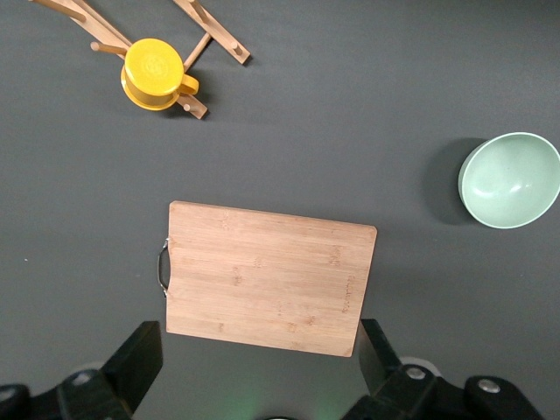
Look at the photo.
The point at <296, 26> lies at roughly 48 cm from the camera.
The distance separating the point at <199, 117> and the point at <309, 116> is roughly 16 cm.
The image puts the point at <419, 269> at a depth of 56 cm.
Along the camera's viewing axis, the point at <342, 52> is 48 cm out.
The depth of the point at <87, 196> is 55 cm.
